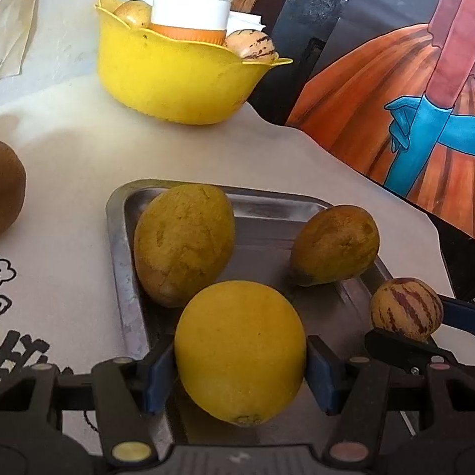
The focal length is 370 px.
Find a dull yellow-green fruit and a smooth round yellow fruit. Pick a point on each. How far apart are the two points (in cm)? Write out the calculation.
Dull yellow-green fruit: pixel (185, 229), depth ≈ 18.0 cm
Smooth round yellow fruit: pixel (240, 337), depth ≈ 12.6 cm
Difference in the image plane ≈ 4.9 cm
Depth difference = 18.0 − 12.6 = 5.4 cm
Distance = √(difference in the image plane² + depth difference²) = √(4.9² + 5.4²) = 7.3 cm
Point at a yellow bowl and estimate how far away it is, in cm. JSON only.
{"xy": [188, 82], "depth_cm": 31.0}
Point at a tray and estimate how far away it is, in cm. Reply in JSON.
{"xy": [335, 312], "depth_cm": 24.6}
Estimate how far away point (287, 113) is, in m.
0.703
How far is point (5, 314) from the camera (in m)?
0.153
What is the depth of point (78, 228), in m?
0.215
